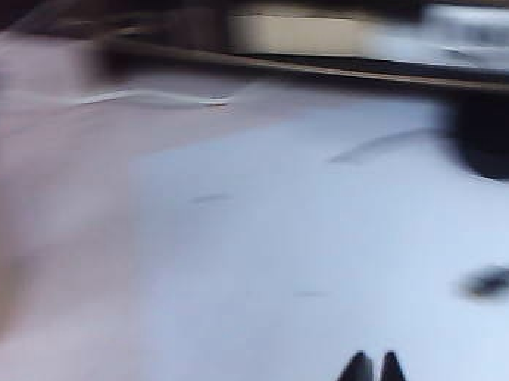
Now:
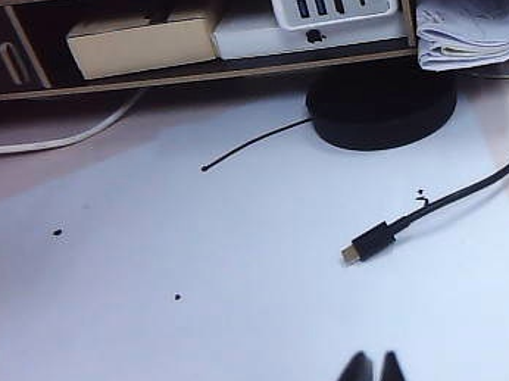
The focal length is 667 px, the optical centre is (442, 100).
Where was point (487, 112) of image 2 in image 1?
out of view
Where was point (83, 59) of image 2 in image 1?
[253, 32]
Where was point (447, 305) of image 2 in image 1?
out of view
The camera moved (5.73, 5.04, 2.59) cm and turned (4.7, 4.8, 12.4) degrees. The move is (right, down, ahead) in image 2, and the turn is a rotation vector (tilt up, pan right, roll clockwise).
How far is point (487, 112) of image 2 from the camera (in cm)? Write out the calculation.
Match in image 1: out of view, so can't triangulate
Depth by eye ≈ 43.6 cm
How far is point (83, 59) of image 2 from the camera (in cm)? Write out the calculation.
Match in image 1: (253, 32)
Lens distortion: small
With the camera's turn undone = (253, 32) rotated by (-4.7, -4.8, -12.4) degrees = (187, 135)
Disparity in x = 187 - 83 = 104 px
Pixels from centre = 187 - 442 = -255 px
Depth = (focal length * move right - pixels from centre * move ahead) / disparity = (667 * 5.73 - (-255) * 2.59) / 104 = (3821.91 - (-660.45)) / 104 = 4482.36 / 104 = 43.1 cm
